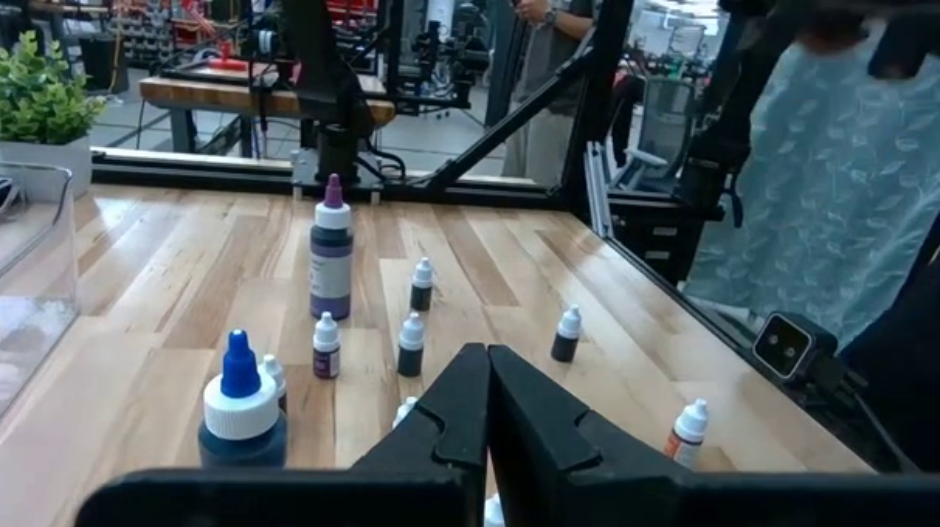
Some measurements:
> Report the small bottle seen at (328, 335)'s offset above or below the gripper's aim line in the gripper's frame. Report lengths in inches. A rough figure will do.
4 inches down.
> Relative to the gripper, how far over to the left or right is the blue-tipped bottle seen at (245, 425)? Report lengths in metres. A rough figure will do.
0.09 metres left.
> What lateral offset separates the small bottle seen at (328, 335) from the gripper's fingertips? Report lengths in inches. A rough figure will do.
4 inches left.
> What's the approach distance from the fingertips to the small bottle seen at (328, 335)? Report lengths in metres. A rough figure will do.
0.22 metres.
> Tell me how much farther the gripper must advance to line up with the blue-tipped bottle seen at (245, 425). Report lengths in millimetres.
64 millimetres.
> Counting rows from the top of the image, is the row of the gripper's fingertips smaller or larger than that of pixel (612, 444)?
Smaller.
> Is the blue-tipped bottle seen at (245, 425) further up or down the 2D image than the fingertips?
Down.
